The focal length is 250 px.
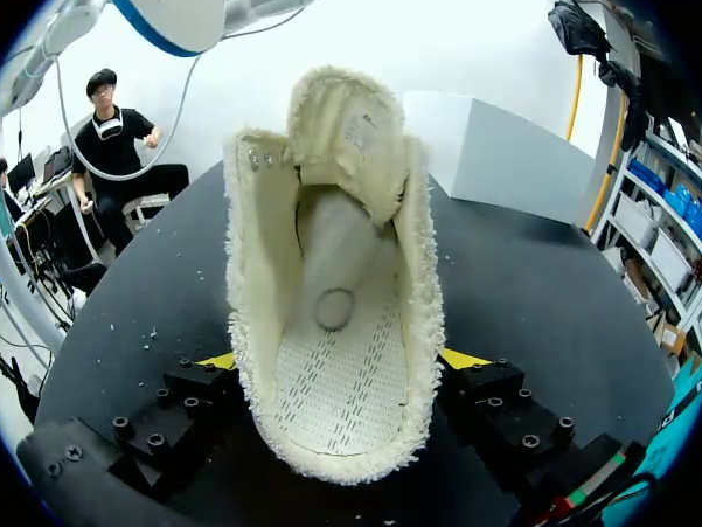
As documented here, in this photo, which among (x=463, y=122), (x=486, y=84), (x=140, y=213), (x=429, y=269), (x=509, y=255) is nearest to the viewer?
(x=429, y=269)

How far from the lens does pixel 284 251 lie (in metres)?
0.134

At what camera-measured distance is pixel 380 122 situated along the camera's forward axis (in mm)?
119

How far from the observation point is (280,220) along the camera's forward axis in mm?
134

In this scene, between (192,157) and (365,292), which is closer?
(365,292)

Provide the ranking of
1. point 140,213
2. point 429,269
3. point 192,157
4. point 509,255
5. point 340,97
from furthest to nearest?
1. point 140,213
2. point 192,157
3. point 509,255
4. point 340,97
5. point 429,269

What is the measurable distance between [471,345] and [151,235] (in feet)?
0.980

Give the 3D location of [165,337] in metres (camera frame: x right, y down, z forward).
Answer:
(-0.114, 0.046, 0.116)

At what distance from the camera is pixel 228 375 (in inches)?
2.85

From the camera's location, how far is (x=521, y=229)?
0.267 meters

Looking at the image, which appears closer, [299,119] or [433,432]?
[433,432]

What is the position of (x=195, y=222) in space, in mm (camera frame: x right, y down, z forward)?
(-159, -42, 215)

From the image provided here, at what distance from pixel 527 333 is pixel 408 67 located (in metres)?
1.532

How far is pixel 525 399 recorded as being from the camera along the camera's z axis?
0.057 m

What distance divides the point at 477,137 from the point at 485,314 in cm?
22.6

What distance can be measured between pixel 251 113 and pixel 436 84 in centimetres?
115.1

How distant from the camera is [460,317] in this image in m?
0.152

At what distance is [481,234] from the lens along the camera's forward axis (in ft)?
0.795

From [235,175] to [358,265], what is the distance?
9.2 cm

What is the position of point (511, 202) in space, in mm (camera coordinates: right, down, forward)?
(242, -91, 308)

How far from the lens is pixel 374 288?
0.479 ft

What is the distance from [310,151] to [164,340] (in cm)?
15.2

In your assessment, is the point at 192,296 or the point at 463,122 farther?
the point at 463,122
